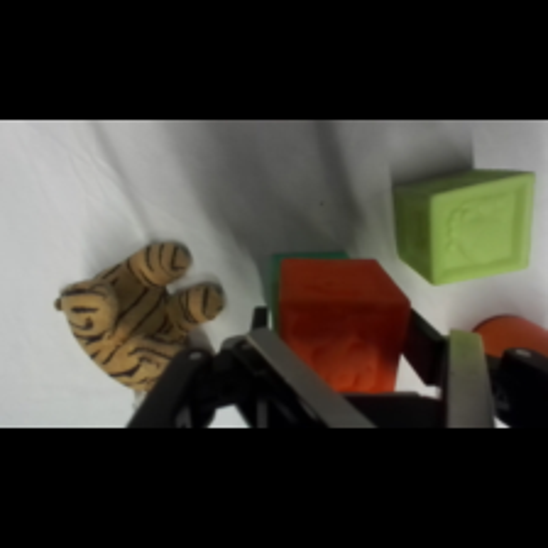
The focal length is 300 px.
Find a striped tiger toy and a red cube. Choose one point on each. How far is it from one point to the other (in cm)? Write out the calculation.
Striped tiger toy: at (125, 321), depth ≈ 18.5 cm
Red cube: at (346, 321), depth ≈ 12.1 cm
Difference in the image plane ≈ 12.3 cm
Depth difference = 18.5 - 12.1 = 6.4 cm
Distance = √(difference in the image plane² + depth difference²) = √(12.3² + 6.4²) = 13.9 cm
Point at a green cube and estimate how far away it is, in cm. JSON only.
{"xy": [470, 226], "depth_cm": 16.4}
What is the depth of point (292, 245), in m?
0.217
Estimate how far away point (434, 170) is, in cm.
19.9
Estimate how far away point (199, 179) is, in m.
0.202
